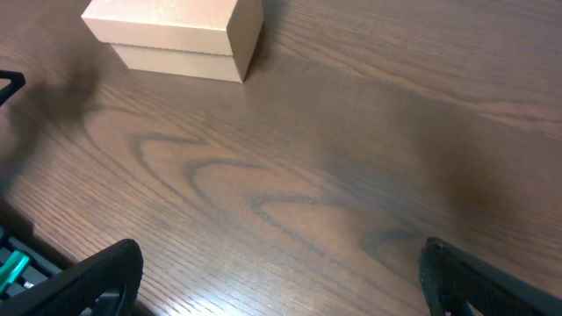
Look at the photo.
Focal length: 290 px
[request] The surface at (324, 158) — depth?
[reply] ~35.8 cm
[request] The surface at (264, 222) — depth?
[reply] ~33.4 cm
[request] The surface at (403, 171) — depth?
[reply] ~34.3 cm
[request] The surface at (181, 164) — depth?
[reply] ~37.3 cm
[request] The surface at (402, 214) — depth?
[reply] ~32.3 cm
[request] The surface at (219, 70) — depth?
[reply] ~39.8 cm
